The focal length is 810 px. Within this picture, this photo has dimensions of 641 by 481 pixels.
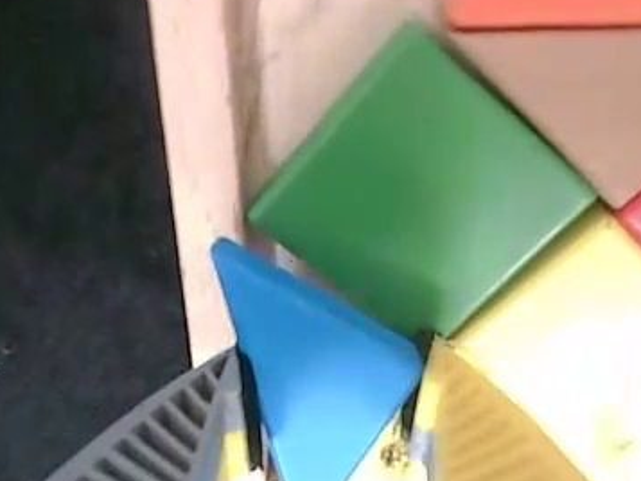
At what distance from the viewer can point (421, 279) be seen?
12.2 centimetres

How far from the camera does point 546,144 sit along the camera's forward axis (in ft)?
0.373

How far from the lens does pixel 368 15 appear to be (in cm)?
11.1

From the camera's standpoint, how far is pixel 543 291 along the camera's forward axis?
12.3 centimetres

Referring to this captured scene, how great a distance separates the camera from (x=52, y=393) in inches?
5.53

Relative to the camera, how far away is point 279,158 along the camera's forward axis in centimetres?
12.0

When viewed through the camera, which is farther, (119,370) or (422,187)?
(119,370)

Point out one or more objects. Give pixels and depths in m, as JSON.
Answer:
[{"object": "green square", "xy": [417, 180], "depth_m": 0.115}, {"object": "square wooden tray", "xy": [171, 45], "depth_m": 0.110}, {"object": "yellow triangle", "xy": [623, 388], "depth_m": 0.130}, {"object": "small blue triangle", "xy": [309, 350], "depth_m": 0.111}]

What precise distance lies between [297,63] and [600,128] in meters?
0.043

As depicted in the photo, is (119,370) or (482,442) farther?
(119,370)

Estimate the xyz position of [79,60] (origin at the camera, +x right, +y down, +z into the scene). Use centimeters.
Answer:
(-3.4, -2.6, 11.7)

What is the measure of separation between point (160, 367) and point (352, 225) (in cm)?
4.4

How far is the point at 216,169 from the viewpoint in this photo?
4.67 inches

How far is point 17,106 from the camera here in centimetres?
12.0

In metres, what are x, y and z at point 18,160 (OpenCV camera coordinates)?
(-0.046, -0.012, 0.124)

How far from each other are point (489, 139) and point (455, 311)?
2.7 centimetres

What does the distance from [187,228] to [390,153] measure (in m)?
0.032
